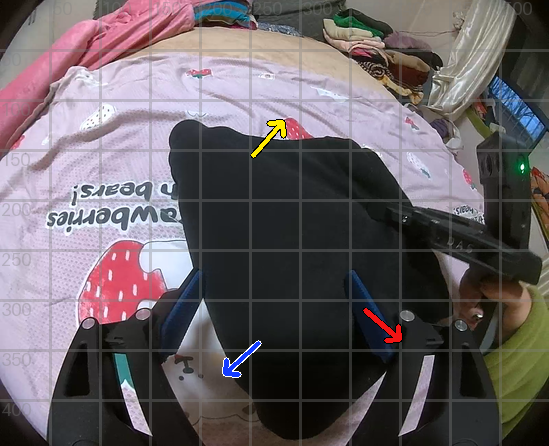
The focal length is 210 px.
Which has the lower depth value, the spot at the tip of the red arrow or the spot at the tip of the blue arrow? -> the spot at the tip of the red arrow
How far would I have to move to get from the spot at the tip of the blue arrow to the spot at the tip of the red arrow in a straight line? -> ~116 millimeters
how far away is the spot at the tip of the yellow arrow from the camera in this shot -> ~286 millimeters
